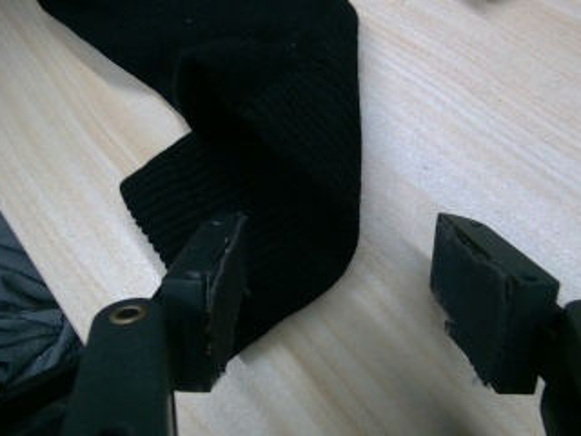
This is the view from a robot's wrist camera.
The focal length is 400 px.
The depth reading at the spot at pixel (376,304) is 4.5 inches.
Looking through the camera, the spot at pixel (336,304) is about 4.6 inches away.
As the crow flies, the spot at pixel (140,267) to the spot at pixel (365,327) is 3.0 inches.
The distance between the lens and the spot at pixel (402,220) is 4.7 inches.
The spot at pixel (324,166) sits 4.3 inches from the camera.
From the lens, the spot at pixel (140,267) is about 5.2 inches away.
